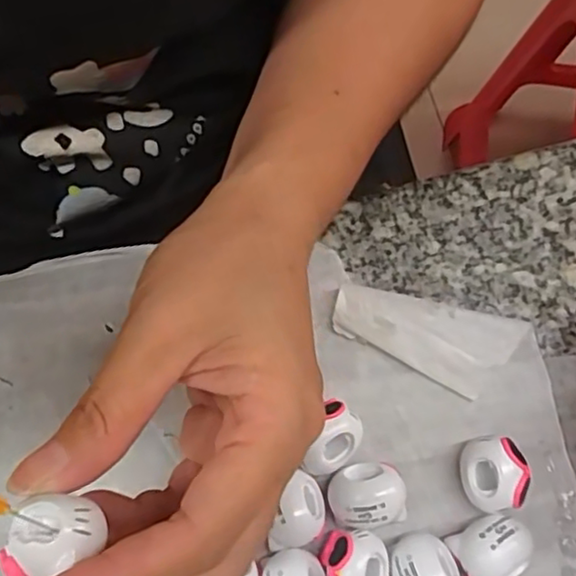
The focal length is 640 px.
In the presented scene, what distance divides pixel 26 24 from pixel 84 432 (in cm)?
12.8

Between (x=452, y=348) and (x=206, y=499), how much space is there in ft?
0.391

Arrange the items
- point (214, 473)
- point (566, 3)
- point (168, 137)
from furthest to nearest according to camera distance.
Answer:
1. point (566, 3)
2. point (168, 137)
3. point (214, 473)

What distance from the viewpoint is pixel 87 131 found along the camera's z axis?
26.9 cm

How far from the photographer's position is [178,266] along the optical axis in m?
0.169

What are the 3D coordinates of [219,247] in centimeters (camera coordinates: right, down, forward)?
(-1.8, -1.0, 17.0)

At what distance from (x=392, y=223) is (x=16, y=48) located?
5.50 inches

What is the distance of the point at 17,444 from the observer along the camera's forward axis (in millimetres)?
223

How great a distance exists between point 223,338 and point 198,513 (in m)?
0.043

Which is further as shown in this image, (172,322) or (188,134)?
(188,134)

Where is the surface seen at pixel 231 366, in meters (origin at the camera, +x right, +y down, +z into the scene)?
(-0.014, 0.020, 0.157)

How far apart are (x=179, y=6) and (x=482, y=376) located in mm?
166

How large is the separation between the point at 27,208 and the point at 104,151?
4.1 cm

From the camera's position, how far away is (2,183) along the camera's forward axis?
26.6cm

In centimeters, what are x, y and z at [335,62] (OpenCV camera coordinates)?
(1.7, -7.8, 23.5)

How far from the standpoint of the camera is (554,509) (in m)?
0.218

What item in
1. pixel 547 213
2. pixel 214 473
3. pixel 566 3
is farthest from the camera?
pixel 566 3

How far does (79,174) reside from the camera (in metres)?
0.279

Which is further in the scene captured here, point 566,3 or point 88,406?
point 566,3

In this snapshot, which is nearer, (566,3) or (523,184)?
(523,184)

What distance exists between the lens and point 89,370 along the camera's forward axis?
23.3 centimetres

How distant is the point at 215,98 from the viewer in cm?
30.5

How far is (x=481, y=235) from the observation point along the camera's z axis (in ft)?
0.818
